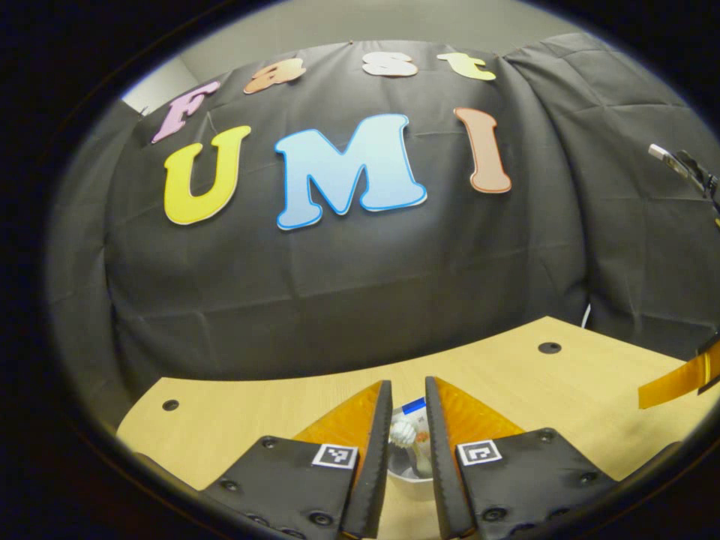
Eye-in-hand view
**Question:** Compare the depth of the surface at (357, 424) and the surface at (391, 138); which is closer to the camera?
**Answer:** the surface at (357, 424)

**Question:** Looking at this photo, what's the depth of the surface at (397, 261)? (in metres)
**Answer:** about 0.624 metres

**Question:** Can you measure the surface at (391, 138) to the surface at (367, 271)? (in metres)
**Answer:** about 0.447 metres

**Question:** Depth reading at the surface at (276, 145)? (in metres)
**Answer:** about 0.604 metres

